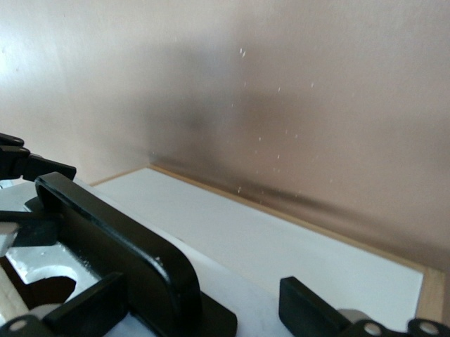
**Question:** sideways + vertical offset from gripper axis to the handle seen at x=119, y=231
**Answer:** left 0.030m and up 0.043m

